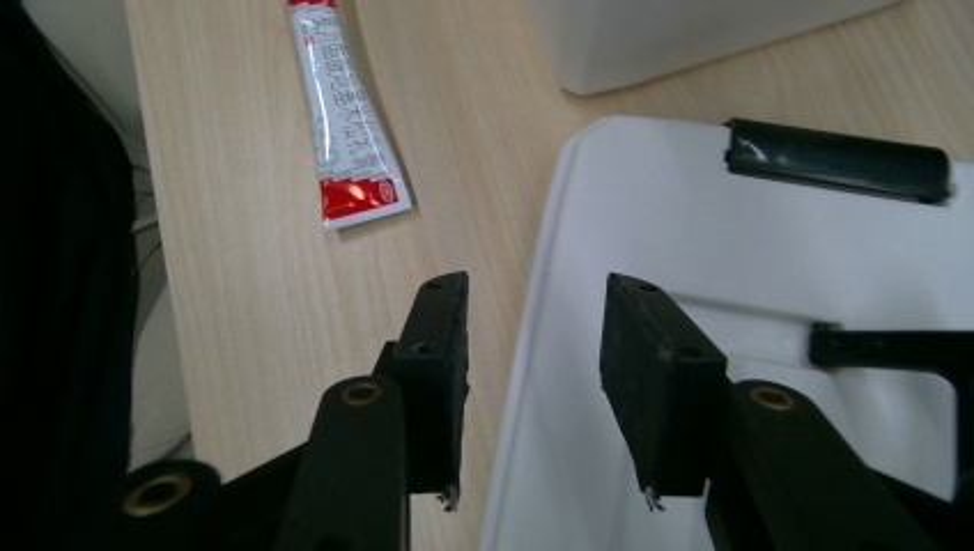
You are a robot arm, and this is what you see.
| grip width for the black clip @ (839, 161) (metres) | 0.019 |
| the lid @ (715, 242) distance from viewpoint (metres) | 0.165 |
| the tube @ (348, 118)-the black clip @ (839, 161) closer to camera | black clip |
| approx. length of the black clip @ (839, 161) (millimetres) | 69 |
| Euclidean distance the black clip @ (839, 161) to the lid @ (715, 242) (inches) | 1.8 |
